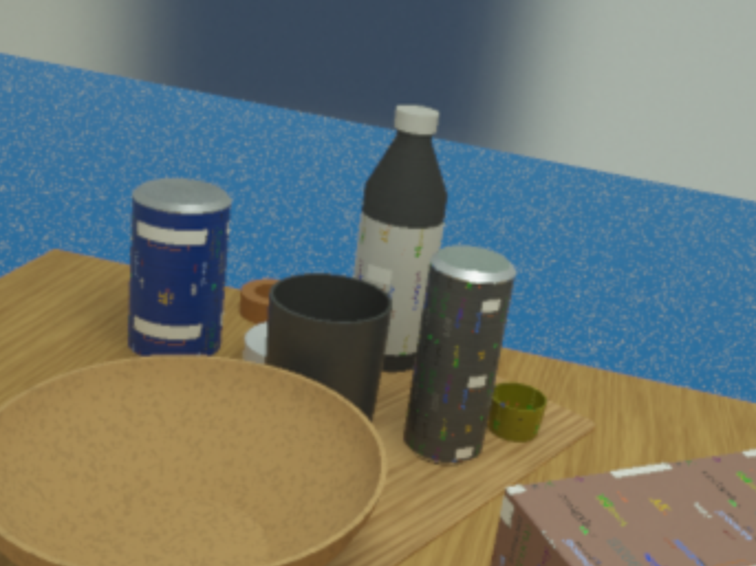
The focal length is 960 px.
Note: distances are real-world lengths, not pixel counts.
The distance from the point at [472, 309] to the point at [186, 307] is 219 mm.
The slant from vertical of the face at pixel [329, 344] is 1°.
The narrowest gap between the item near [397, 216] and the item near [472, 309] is 76 mm.
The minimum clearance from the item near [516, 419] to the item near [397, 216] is 80 mm.
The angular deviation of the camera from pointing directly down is 68°.
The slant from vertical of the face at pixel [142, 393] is 31°.
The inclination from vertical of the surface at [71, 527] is 54°.
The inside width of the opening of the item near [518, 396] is 38 mm.
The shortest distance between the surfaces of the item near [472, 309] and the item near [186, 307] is 161 mm.
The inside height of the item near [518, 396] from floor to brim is 22 mm.
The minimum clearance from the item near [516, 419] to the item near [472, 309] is 14 mm.
